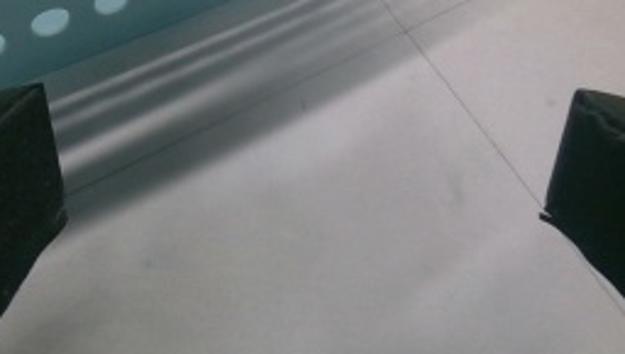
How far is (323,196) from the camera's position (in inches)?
5.43

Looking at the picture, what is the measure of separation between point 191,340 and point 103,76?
7.2 cm

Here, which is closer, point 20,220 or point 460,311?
point 20,220

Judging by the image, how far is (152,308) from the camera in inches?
4.69

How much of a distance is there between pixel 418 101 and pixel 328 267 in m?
0.056

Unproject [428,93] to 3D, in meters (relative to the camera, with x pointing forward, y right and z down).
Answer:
(0.156, 0.033, -0.024)

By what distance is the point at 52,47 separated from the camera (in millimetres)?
123

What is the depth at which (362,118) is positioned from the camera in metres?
0.149

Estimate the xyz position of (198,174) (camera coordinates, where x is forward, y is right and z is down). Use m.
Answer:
(0.133, -0.029, -0.001)

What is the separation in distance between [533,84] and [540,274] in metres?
0.059

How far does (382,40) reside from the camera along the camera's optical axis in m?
0.160

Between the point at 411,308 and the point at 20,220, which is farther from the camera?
the point at 411,308

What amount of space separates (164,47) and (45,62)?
32mm

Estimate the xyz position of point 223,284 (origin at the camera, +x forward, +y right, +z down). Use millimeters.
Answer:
(125, -21, 25)

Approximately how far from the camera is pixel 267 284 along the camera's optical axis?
127 mm

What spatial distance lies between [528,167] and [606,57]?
2.09 inches

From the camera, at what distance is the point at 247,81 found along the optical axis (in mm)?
145

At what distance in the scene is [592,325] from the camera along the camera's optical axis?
14.1cm

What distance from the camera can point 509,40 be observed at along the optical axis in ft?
0.558

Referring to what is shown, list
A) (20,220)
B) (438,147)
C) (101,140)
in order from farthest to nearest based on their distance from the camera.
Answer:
(438,147) → (101,140) → (20,220)

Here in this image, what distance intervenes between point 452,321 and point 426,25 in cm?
8.8

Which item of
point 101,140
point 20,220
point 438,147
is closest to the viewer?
point 20,220

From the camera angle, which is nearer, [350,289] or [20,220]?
[20,220]
